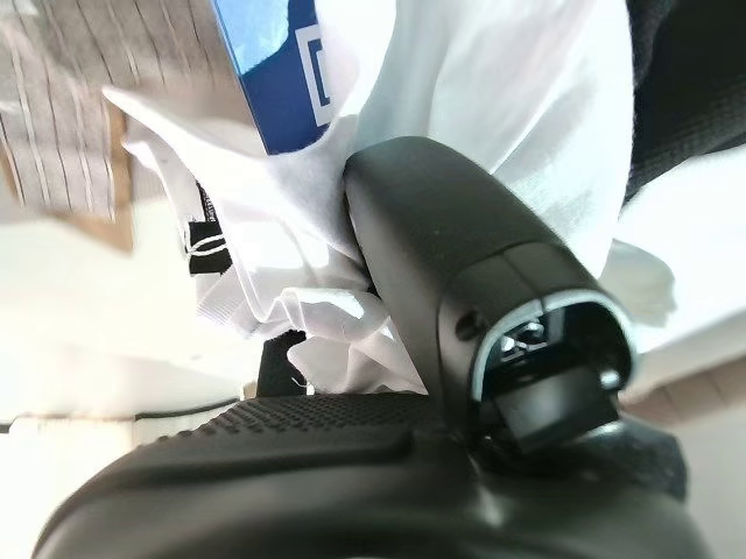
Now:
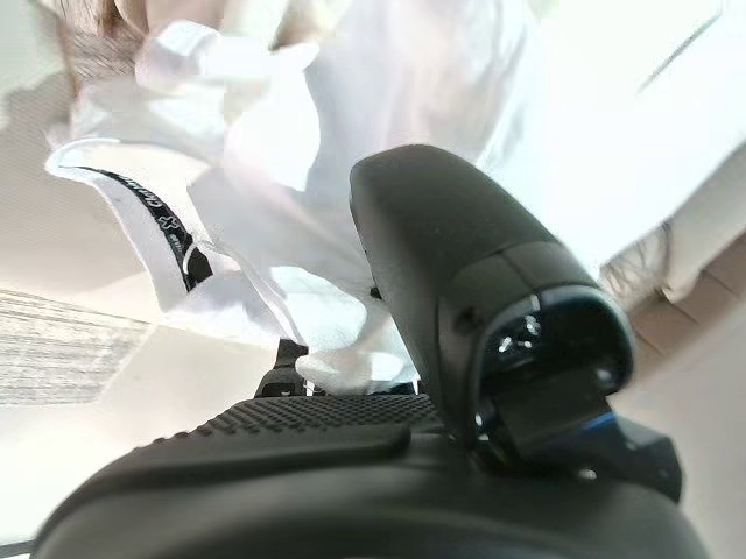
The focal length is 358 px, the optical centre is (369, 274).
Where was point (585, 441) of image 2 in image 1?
on the gripper
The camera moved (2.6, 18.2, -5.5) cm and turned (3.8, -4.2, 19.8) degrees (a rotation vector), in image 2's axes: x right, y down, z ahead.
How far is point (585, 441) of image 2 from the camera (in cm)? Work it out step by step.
Same point in image 1: it moves with the camera, so can't triangulate
Depth by eye ~ 4.9 cm
